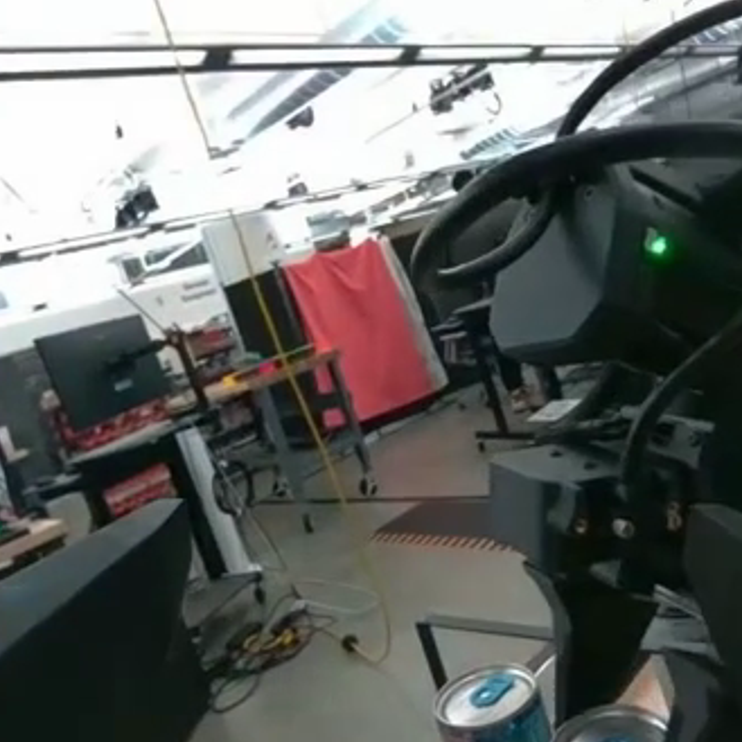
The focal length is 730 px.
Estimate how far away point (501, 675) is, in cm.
36.5
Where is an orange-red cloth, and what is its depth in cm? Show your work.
Pixel: (346, 287)
Opposite edges: (328, 252), (391, 409)
Size in pixels = √((391 - 328)² + (409 - 252)²) = 169 px
True size ≈ 128.6 cm
Distance from the camera = focal length · true size / size in pixels = 730 · 128.6 / 169 = 555.5 cm
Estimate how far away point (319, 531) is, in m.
4.33
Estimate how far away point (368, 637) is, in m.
2.82
